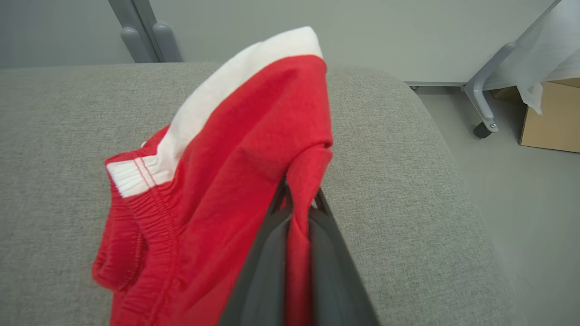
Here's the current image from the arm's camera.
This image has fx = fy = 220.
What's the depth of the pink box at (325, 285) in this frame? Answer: I can't see the pink box here.
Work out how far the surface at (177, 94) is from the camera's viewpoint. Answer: ~18.8 cm
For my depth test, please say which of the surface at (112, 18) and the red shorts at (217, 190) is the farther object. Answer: the surface at (112, 18)
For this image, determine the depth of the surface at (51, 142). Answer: ~15.1 cm
